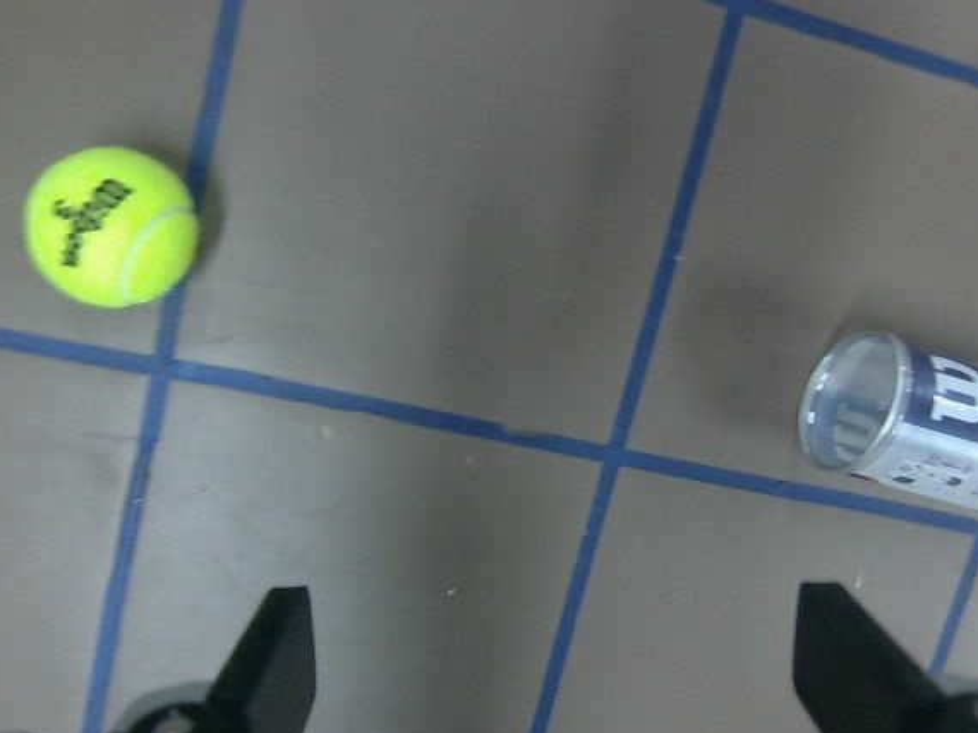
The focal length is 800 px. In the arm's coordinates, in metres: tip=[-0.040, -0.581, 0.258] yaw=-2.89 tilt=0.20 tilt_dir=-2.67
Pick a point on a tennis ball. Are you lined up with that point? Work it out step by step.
Tennis ball: pixel (108, 215)
Going straight down, the gripper lands at: (430, 404)
Offset right in the picture ≈ -0.131 m
Offset up in the picture ≈ 0.092 m
Picture right, in the arm's axes = (cos(yaw), sin(yaw)) = (cos(-2.89), sin(-2.89)) = (-0.969, -0.249)
Picture up, in the arm's axes = (-sin(yaw), cos(yaw)) = (0.249, -0.969)
Move = offset right × picture right + offset up × picture up = -0.131 × (-0.969, -0.249) + 0.092 × (0.249, -0.969) = (0.150, -0.057) m
New position = tip + move = (-0.040, -0.581) + (0.150, -0.057) = (0.110, -0.638) m
Distance to move = √(0.150² + (-0.057)²) = 0.160 m
Lined up (within 0.02 m)? 0.160 ≥ 0.02, so no
